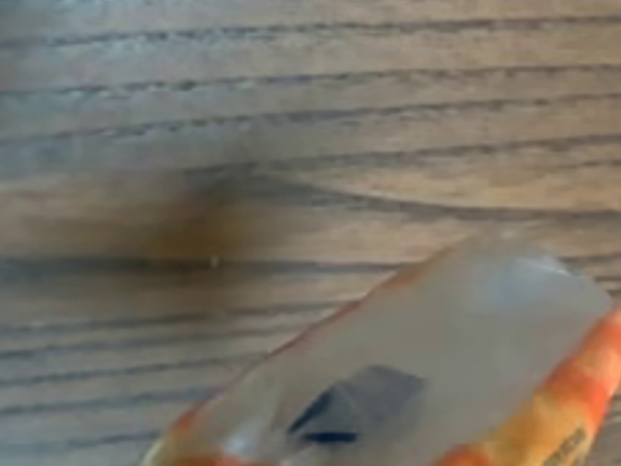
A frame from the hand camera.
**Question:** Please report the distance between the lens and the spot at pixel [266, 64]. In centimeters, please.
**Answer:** approximately 14.3 centimeters

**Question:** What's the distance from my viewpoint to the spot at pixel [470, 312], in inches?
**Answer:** approximately 3.3 inches

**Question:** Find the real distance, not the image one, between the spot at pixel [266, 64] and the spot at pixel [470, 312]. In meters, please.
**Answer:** approximately 0.072 meters

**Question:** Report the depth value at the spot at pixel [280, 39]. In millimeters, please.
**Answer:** approximately 143 millimeters

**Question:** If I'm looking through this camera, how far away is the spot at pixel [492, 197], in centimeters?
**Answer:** approximately 16.6 centimeters

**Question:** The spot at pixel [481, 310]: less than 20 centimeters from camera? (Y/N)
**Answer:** Y

